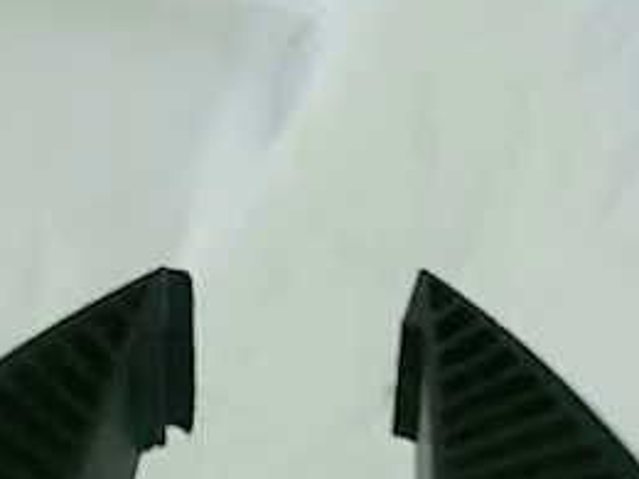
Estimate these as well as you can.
The spot at (500, 143) sits 23.0 cm from the camera.
The spot at (25, 131) sits 21.3 cm from the camera.
The spot at (372, 133) sits 22.5 cm from the camera.
The spot at (249, 160) sits 22.2 cm from the camera.
The spot at (278, 187) sits 22.4 cm from the camera.
The spot at (350, 458) sits 24.3 cm from the camera.
